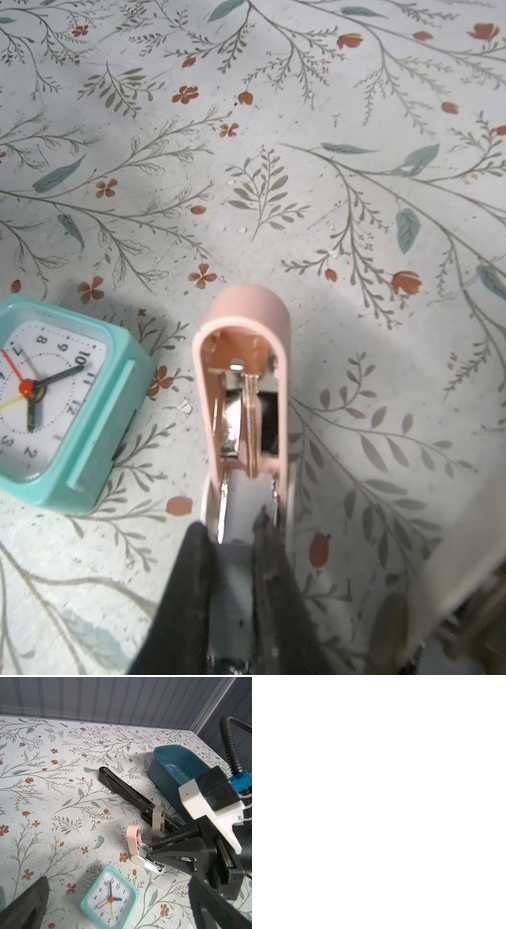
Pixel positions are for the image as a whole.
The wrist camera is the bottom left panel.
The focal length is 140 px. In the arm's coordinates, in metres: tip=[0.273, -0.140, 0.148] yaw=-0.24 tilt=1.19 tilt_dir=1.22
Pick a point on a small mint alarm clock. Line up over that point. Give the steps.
Small mint alarm clock: at (110, 899)
Where the gripper would land: (93, 908)
Gap right in the picture ≈ 0.019 m
Gap up in the picture ≈ 0.009 m
Picture right, in the arm's axes = (cos(yaw), sin(yaw)) = (cos(-0.24), sin(-0.24)) = (0.971, -0.238)
Picture up, in the arm's axes = (-sin(yaw), cos(yaw)) = (0.238, 0.971)
Move = gap right × picture right + gap up × picture up = 0.019 × (0.971, -0.238) + 0.009 × (0.238, 0.971) = (0.021, 0.004) m
New position = tip + move = (0.273, -0.140) + (0.021, 0.004) = (0.294, -0.136) m
Distance to move = √(0.021² + 0.004²) = 0.021 m
Lined up to begin with (within 0.02 m)? 0.021 ≥ 0.02, so no
